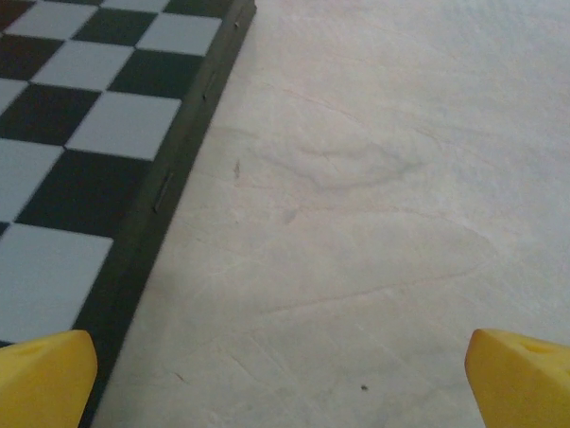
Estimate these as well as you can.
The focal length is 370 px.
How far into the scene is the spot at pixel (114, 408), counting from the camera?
That's 5.3 inches.
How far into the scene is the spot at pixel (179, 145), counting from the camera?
That's 7.0 inches.
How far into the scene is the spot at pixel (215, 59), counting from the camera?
That's 8.5 inches.
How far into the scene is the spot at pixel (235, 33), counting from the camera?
That's 10.0 inches.
